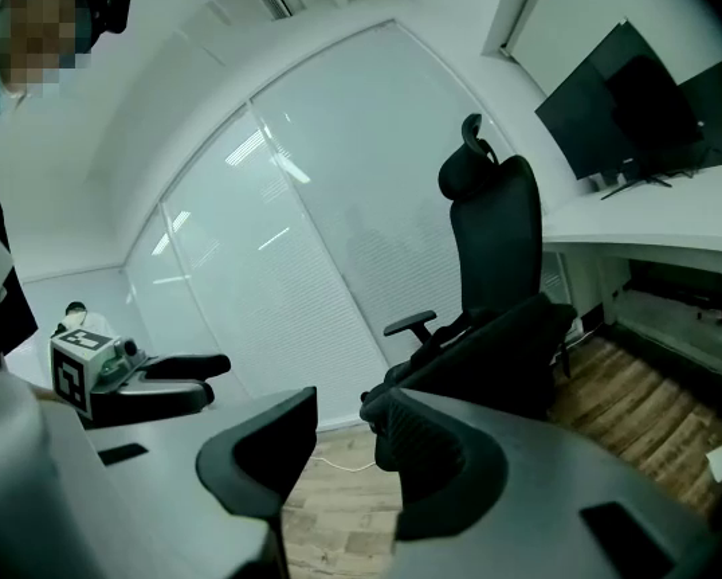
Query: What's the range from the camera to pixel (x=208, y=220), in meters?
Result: 1.221 m.
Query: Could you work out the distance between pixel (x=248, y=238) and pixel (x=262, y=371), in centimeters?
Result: 97.4 cm.
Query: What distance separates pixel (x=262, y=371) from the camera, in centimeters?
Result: 135.8 cm.
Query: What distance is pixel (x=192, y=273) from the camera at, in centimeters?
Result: 132.5 cm.
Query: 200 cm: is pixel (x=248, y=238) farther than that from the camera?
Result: No.
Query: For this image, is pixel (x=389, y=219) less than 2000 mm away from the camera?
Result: Yes.
